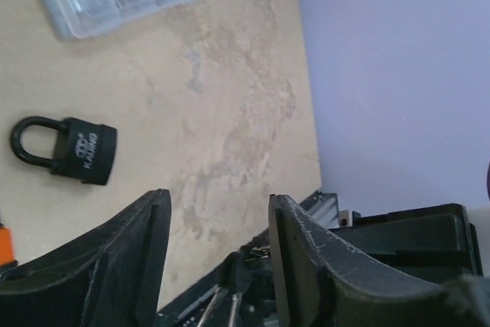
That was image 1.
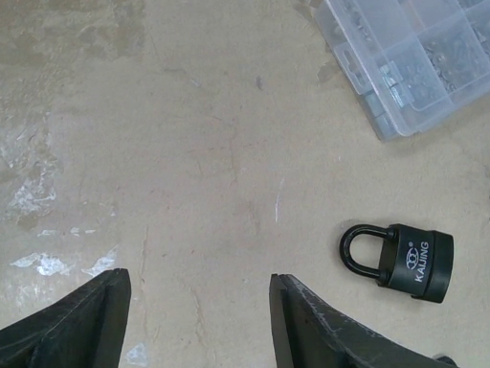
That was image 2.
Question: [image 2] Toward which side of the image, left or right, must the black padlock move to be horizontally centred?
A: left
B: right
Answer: A: left

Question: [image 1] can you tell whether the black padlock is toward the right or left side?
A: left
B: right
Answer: A: left

